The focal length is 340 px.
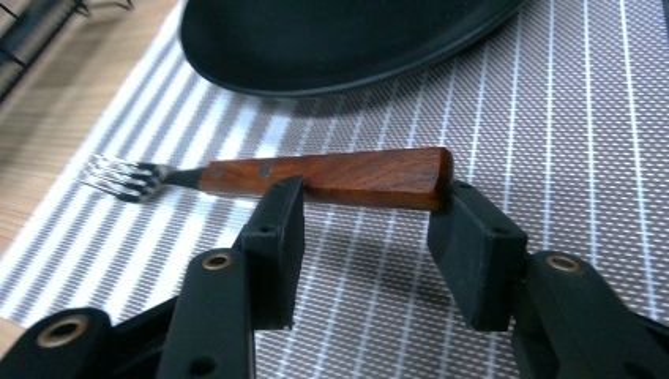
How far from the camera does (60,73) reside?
292 millimetres

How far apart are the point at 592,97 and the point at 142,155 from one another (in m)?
0.22

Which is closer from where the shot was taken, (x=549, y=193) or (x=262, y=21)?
(x=549, y=193)

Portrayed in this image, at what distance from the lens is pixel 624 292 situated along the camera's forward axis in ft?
0.32

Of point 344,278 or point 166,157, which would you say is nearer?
point 344,278

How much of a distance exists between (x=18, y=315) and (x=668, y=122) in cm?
28.7

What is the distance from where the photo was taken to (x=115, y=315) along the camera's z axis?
149 mm

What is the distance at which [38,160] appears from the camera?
0.768ft

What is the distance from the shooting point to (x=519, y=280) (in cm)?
7.0

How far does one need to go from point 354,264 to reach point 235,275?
6.8 cm

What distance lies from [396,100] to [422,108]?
0.01 metres

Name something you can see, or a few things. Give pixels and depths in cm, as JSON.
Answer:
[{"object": "fork", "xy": [316, 174], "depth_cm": 10.3}, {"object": "black plate", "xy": [332, 40], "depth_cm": 18.3}, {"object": "striped mat", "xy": [553, 158], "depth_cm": 12.2}]

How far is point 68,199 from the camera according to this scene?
20.1cm

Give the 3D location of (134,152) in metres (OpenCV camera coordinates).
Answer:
(-0.118, -0.022, 0.202)

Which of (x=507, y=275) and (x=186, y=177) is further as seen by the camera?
(x=186, y=177)

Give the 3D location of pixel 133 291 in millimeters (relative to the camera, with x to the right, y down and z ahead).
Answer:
(-90, 46, 153)

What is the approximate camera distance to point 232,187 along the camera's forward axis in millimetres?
136

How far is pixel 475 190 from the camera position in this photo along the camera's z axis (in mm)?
86
